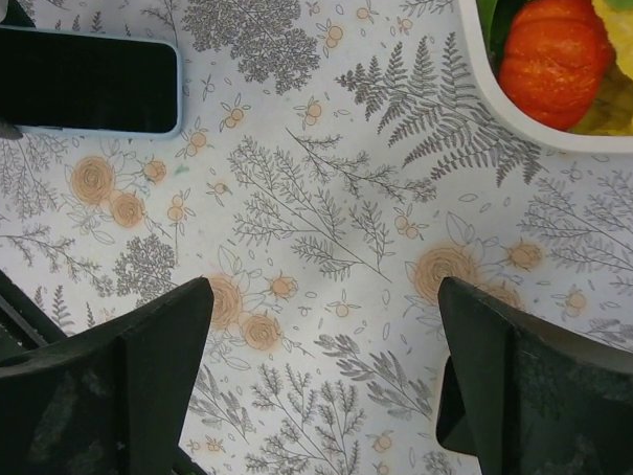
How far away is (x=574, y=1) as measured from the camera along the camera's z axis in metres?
0.20

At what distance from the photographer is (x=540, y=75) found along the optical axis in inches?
8.16

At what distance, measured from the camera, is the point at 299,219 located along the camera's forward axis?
0.31 metres

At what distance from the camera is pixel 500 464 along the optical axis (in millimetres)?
97

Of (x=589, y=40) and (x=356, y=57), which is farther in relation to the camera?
(x=356, y=57)

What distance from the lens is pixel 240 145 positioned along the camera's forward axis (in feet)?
1.04

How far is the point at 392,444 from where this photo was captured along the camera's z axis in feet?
0.96

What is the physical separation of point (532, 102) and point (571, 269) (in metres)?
0.12

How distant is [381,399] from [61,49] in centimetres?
33.9

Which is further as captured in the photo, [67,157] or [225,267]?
[67,157]

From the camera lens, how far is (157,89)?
0.31m

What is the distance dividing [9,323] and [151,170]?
18.5 cm

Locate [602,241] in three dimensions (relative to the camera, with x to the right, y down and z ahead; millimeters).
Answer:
(192, 2, 268)

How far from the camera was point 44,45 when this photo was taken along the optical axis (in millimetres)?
291

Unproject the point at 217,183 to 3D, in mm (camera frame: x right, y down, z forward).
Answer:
(-77, -42, 320)

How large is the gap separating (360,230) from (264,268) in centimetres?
7.8

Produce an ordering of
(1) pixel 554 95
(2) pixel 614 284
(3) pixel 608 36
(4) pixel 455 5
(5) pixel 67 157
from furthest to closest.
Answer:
(5) pixel 67 157
(4) pixel 455 5
(2) pixel 614 284
(1) pixel 554 95
(3) pixel 608 36

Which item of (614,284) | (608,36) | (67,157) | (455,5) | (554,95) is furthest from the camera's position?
(67,157)

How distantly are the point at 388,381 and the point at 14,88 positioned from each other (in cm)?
33.5

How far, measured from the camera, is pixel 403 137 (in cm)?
29.4

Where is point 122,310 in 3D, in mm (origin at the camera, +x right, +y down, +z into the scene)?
(-156, 59, 334)

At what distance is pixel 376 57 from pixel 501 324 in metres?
0.25
